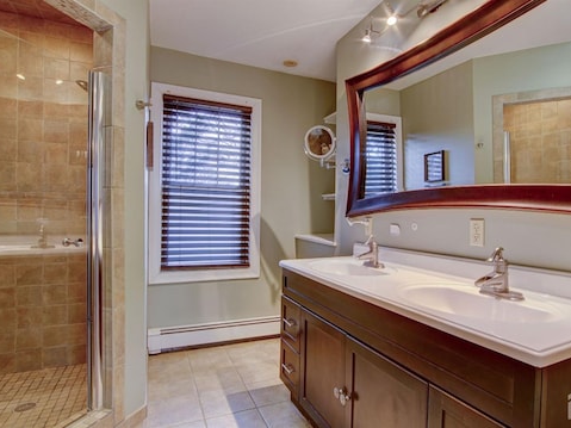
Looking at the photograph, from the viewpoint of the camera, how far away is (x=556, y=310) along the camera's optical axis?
103 cm

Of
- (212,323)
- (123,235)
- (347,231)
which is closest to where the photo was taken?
(123,235)

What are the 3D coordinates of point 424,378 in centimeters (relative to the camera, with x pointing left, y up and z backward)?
(-44, -51, -104)

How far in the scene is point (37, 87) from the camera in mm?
2506

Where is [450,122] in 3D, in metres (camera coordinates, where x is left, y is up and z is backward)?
(-0.81, 0.45, -1.63)

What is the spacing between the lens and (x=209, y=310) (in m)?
3.13

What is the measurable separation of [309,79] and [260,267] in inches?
75.7

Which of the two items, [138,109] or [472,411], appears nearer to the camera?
[472,411]

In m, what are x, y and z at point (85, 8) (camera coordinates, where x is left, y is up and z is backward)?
(0.92, 0.95, -1.67)

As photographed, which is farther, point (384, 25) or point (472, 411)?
point (384, 25)

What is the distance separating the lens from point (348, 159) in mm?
2453

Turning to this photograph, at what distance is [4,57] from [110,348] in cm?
197

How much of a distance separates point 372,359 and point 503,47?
4.55 ft

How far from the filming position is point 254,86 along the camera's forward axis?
3260 mm

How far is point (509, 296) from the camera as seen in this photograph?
120 centimetres

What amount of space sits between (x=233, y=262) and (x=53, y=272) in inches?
52.6

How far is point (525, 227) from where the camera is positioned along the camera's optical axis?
128cm

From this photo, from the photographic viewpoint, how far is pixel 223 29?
2.64 metres

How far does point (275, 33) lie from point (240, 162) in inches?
44.7

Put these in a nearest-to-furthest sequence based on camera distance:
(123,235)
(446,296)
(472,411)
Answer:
(472,411)
(446,296)
(123,235)

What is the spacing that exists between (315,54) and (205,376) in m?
2.71

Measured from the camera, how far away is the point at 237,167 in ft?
10.6

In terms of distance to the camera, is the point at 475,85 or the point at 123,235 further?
the point at 123,235
